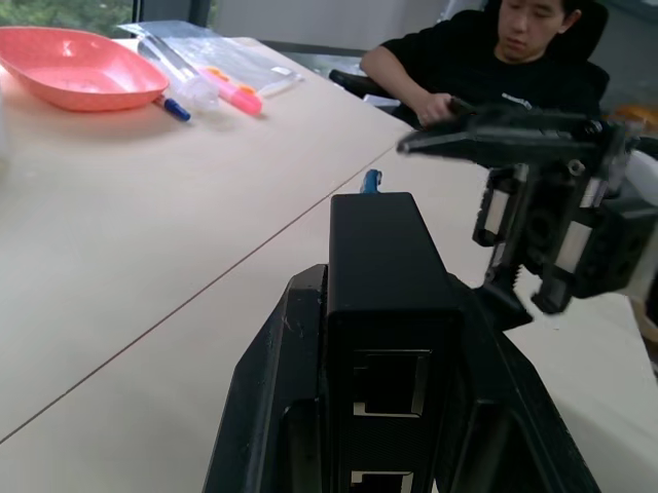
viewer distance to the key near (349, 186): not in this picture
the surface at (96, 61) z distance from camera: 0.46 m
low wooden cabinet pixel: no low wooden cabinet visible
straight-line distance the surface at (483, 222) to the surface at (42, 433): 0.22 m
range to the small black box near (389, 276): 0.07 m
